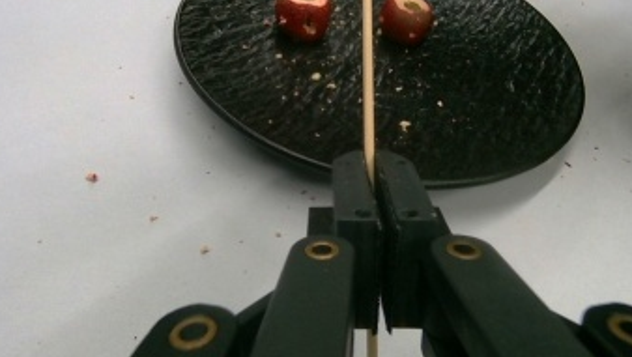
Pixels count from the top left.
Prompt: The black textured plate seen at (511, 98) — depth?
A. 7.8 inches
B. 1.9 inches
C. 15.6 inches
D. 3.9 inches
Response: A

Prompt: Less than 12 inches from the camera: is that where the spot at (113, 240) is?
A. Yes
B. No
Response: A

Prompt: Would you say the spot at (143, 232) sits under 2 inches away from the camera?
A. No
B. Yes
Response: A

